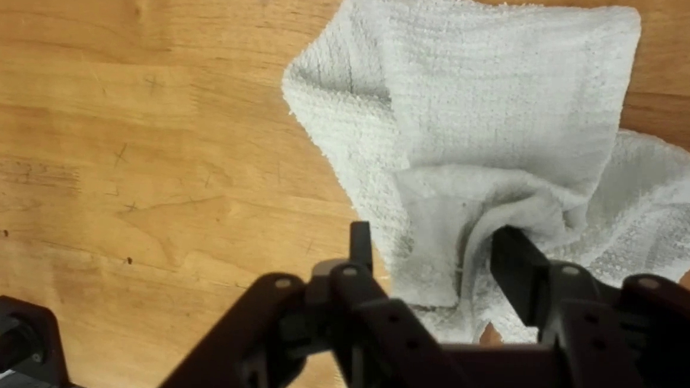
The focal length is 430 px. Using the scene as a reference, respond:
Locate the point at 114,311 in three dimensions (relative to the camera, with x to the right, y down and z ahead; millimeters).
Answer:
(-194, 99, 372)

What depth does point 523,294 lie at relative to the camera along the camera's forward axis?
13.9 centimetres

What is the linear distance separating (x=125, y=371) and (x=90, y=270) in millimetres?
97

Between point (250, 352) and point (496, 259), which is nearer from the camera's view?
point (250, 352)

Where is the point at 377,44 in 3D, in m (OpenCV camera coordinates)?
(0.015, -0.070, 0.204)

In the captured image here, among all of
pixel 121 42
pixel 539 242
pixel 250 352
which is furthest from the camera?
pixel 121 42

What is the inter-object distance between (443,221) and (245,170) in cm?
15.4

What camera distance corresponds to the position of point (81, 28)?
29.8cm

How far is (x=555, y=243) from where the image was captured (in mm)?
165

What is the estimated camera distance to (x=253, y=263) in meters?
0.31

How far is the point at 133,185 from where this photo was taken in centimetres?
32.4

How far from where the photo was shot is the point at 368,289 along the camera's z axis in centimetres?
11.5

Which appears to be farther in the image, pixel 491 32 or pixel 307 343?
pixel 491 32

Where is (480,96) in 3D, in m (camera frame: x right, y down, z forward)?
(0.059, -0.042, 0.186)

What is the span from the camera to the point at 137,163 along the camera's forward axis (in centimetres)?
31.6

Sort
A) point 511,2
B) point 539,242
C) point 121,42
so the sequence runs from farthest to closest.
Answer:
point 121,42, point 511,2, point 539,242

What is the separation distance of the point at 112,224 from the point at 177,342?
0.11 m

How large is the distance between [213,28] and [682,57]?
24.5 centimetres

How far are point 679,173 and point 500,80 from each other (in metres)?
0.08

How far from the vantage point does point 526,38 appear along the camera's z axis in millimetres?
178

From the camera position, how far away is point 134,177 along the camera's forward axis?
321 millimetres

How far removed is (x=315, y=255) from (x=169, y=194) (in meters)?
0.12

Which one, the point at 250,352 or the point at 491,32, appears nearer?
the point at 250,352
